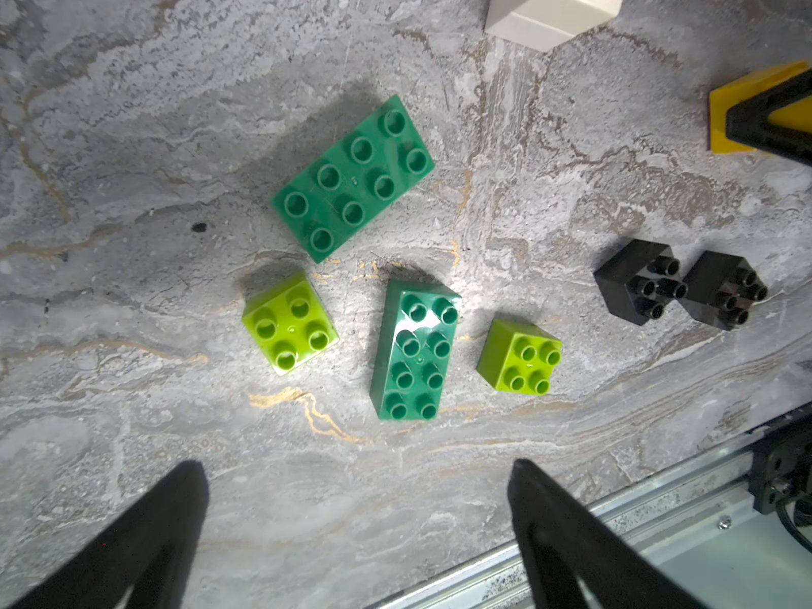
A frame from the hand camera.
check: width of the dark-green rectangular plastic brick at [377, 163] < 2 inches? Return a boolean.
true
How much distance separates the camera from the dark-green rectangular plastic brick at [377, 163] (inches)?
Somewhere near 5.3 inches.
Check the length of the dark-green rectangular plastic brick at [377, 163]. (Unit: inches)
That's around 2.4 inches.
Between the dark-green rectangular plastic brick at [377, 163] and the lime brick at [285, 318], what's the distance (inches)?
Best guess: 2.7 inches.
